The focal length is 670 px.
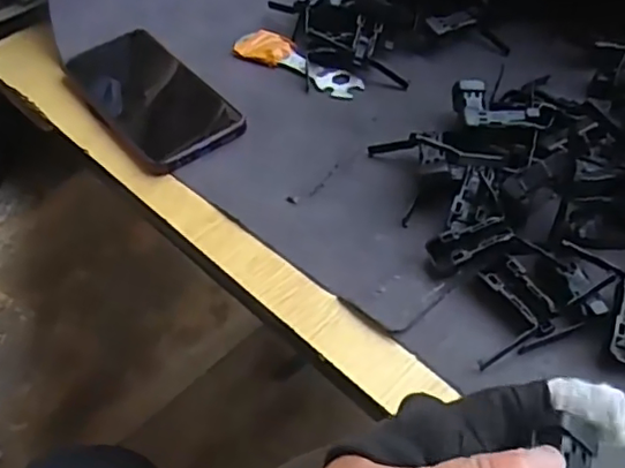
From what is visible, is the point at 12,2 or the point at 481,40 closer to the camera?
the point at 481,40

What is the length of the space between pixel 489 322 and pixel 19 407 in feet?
1.825

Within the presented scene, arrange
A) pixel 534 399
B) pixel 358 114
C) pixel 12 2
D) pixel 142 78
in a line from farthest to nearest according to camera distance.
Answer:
pixel 142 78, pixel 12 2, pixel 358 114, pixel 534 399

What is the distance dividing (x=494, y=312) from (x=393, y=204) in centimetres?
9.8

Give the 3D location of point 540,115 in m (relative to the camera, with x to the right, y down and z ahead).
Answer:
(0.141, -0.073, 0.414)

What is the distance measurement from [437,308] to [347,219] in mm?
86

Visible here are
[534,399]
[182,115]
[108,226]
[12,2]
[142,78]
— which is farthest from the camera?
[182,115]

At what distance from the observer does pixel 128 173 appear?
0.462m

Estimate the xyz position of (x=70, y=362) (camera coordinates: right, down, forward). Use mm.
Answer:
(-265, 141, 734)

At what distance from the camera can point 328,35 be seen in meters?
0.523

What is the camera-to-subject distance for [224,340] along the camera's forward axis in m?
0.927

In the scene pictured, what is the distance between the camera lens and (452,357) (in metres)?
0.345

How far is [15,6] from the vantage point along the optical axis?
23.28 inches

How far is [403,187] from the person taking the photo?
0.429 m

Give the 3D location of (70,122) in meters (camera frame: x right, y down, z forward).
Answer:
(-0.181, -0.083, 0.501)

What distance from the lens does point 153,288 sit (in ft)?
2.497

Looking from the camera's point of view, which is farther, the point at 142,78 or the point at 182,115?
the point at 182,115

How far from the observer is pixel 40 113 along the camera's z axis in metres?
0.510

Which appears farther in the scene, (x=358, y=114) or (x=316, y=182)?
(x=358, y=114)

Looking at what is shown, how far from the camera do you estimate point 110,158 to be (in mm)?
474

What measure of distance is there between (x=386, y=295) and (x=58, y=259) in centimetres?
40.2

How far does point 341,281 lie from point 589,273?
0.135 m

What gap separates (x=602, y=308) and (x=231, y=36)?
0.370 metres
